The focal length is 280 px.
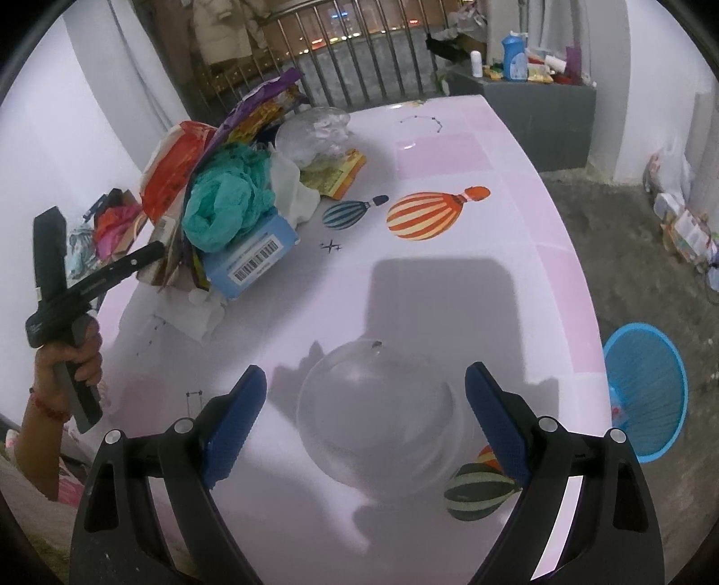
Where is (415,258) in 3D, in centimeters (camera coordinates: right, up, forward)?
(3.4, 2.7, 19.4)

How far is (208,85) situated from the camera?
1534 mm

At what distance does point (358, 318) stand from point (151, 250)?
0.21 m

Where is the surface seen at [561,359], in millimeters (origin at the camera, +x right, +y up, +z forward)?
(111, -36, 128)

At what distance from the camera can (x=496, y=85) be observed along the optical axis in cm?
62.0

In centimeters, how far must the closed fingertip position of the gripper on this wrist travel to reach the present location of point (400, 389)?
2.6

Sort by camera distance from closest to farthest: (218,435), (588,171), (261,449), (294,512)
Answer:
(218,435), (294,512), (261,449), (588,171)

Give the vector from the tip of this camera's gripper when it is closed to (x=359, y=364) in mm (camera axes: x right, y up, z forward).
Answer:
(-6, -3, 28)

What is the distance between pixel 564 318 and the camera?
0.460 ft

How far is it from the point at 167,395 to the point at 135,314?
167 millimetres

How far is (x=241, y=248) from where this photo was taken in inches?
6.81

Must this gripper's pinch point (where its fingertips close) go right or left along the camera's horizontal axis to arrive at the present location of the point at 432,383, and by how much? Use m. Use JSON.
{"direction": "right", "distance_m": 0.033}

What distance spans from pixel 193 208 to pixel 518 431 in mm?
178

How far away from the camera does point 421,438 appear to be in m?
0.13

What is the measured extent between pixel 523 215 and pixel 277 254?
195 millimetres

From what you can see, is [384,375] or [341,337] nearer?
[384,375]

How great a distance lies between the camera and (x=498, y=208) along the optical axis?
203 mm

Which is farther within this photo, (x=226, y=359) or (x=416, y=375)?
(x=226, y=359)

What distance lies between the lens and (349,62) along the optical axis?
158.2 cm

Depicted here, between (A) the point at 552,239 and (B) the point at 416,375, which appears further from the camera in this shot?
(A) the point at 552,239

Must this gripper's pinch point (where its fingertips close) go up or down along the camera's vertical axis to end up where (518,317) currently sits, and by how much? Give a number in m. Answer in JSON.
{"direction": "up", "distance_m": 0.024}

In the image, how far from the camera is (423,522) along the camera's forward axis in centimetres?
10.0

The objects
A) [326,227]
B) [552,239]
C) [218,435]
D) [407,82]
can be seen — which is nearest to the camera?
[218,435]

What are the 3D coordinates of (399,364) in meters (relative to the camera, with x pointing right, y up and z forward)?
(0.017, -0.038, 0.151)

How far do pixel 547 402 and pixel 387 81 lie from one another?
2.37 m

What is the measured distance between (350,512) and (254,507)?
0.06 metres

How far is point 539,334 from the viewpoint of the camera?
14.0 centimetres
